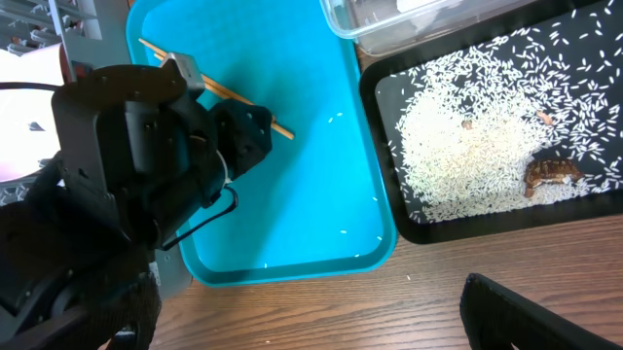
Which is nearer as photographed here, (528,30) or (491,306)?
(491,306)

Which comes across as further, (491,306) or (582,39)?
(582,39)

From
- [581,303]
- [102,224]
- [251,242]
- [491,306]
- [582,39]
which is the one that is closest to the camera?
[491,306]

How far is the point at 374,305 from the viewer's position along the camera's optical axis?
1.229 ft

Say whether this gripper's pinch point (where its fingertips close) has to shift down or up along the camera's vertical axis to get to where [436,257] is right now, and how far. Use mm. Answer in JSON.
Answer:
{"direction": "down", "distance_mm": 56}

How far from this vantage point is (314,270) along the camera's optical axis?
386mm

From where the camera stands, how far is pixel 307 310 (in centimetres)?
40.8

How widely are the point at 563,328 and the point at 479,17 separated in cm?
31.6

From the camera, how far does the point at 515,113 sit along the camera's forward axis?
29.9 cm

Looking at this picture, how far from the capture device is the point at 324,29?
0.355m

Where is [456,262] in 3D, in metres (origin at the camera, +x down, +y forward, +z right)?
(0.096, 0.336, 0.158)

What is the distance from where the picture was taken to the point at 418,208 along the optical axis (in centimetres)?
34.1

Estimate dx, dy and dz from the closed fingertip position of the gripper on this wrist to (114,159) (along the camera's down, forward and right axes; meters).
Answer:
(-0.042, 0.079, -0.107)

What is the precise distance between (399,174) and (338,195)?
0.074 metres

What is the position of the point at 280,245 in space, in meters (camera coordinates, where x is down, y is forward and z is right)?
(0.092, 0.406, -0.036)

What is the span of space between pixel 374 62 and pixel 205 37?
0.749 feet

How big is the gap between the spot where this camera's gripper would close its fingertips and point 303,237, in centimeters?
30.3

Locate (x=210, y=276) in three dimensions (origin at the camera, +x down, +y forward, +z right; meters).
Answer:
(0.145, 0.443, -0.138)

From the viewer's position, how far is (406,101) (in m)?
0.333

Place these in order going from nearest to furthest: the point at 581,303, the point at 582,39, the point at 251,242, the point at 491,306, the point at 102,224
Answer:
1. the point at 491,306
2. the point at 102,224
3. the point at 582,39
4. the point at 581,303
5. the point at 251,242

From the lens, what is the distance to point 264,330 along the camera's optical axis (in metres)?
0.435

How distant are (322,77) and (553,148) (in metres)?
0.240

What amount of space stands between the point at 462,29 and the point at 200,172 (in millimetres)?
270

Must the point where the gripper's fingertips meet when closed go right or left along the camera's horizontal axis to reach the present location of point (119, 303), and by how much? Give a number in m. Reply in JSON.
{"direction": "left", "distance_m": 0.046}

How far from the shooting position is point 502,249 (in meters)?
0.319

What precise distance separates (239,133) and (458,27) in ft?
0.770

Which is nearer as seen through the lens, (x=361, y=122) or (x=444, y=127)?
(x=444, y=127)
